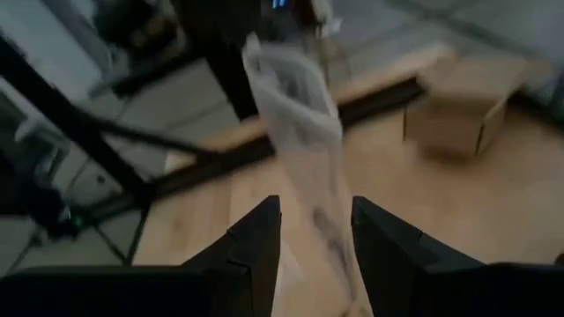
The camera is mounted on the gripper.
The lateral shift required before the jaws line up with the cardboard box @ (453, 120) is 21.3 cm right.
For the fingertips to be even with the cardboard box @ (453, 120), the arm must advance 27.8 cm.
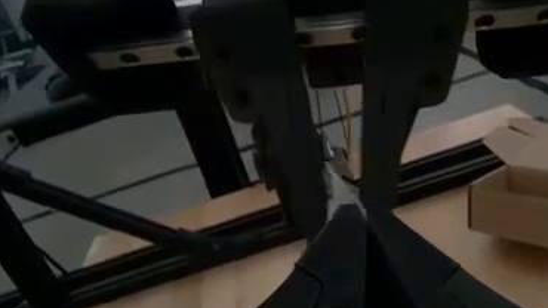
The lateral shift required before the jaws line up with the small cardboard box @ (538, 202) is 20.8 cm right.
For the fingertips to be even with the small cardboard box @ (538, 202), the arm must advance 32.0 cm.
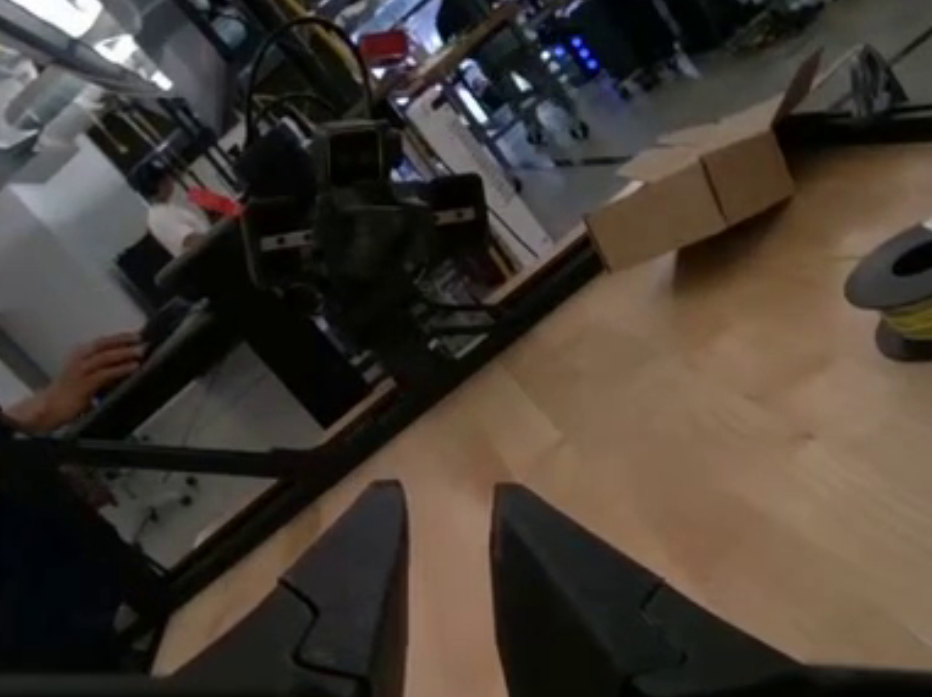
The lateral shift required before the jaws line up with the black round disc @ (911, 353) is 24.2 cm right.
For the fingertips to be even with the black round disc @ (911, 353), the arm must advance 25.0 cm.
